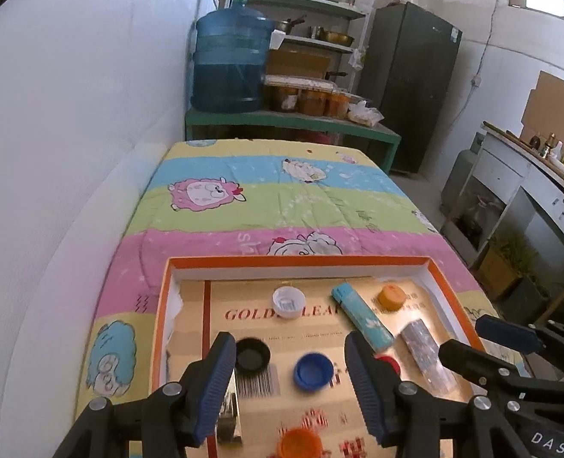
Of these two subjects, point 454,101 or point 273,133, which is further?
point 454,101

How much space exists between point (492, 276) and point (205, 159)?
1350 mm

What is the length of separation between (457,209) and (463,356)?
5.028 ft

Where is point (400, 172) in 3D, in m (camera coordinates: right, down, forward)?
(1.024, -0.523, 2.122)

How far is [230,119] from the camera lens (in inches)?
32.32

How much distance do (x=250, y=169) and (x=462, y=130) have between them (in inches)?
80.91

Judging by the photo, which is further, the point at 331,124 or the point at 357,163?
the point at 331,124

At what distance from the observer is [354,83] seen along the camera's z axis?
69.39 inches

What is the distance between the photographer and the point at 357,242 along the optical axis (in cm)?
34.0

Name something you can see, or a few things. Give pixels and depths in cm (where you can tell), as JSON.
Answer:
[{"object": "blue water jug", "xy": [229, 60]}, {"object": "orange-rimmed shallow box", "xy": [295, 262], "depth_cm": 25.8}, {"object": "counter", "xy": [552, 193]}, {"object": "dark fridge", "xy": [415, 82], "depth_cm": 158.4}, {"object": "white wall", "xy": [59, 142]}]

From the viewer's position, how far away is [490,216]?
3.729 ft

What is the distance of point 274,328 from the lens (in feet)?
0.711

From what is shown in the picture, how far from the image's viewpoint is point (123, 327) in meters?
0.196

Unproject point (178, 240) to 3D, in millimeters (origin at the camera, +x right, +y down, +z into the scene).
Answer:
(-125, 12, 301)

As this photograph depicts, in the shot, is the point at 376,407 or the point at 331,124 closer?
the point at 376,407

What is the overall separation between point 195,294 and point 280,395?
4.88 inches

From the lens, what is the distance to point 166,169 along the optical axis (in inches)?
18.21

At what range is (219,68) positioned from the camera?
0.758m
